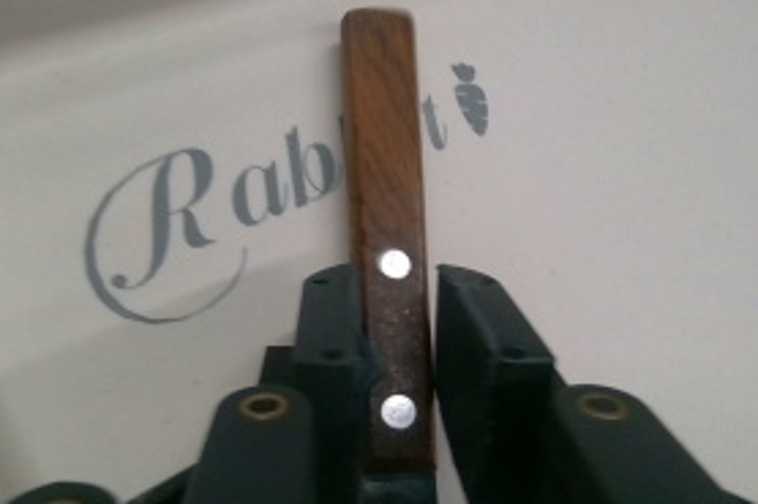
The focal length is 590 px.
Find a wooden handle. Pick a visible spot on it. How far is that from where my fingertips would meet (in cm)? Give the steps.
Where the fingertips would meet: pixel (388, 318), depth ≈ 11.2 cm
Wooden handle: pixel (380, 91), depth ≈ 10.2 cm
Forward = object depth - fingertip depth = 10.2 - 11.2 = -1.0 cm
Right of the fingertips ≈ -0.2 cm
Down from the fingertips ≈ -4.0 cm
Total distance = sqrt(forward^2 + right^2 + down^2) = sqrt((-1.0)^2 + (-0.2)^2 + (-4.0)^2) = 4.1 cm
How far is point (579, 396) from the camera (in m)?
0.073
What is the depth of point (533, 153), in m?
0.143
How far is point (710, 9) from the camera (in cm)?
18.2
